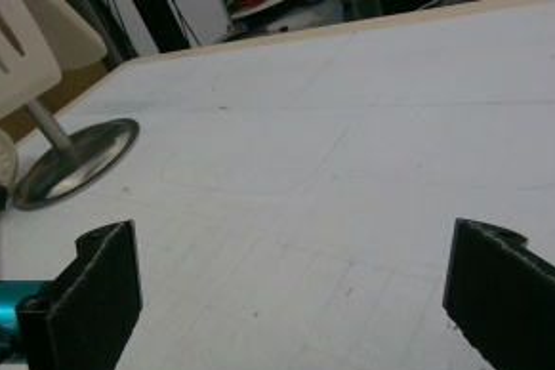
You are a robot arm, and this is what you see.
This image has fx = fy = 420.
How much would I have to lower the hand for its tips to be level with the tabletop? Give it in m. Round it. 0.07
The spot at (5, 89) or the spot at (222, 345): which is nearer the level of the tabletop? spot at (222, 345)
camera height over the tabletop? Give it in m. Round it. 0.15
